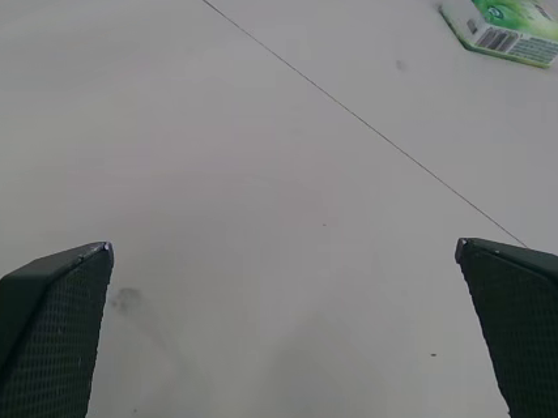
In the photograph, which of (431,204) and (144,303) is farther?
(431,204)

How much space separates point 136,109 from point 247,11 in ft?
0.375

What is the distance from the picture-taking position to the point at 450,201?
22.6 cm

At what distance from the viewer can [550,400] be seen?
7.7cm

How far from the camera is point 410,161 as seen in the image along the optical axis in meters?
0.235

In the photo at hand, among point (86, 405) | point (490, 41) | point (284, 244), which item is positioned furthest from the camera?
point (490, 41)

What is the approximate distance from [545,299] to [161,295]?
0.318 feet

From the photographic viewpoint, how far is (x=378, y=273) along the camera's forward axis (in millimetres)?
175

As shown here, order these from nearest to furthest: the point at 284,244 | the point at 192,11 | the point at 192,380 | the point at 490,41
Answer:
the point at 192,380 → the point at 284,244 → the point at 192,11 → the point at 490,41

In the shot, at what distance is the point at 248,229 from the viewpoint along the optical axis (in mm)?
170

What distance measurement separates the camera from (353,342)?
0.505 ft

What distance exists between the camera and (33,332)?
0.063 m

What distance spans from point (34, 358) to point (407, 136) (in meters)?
0.212

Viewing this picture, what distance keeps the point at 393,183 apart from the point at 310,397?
0.354 ft

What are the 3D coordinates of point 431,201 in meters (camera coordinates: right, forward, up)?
(0.064, 0.221, 0.003)

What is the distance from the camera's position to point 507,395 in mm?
88

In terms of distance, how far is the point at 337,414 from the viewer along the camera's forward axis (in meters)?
0.139

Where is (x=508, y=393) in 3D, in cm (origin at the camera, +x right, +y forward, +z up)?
(3.8, 8.8, -3.1)

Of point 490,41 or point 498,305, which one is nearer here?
point 498,305

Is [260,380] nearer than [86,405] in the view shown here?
No

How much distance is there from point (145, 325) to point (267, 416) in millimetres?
39

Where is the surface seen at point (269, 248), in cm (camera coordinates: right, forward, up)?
(-0.3, 16.9, -1.3)

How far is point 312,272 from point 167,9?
15.5cm
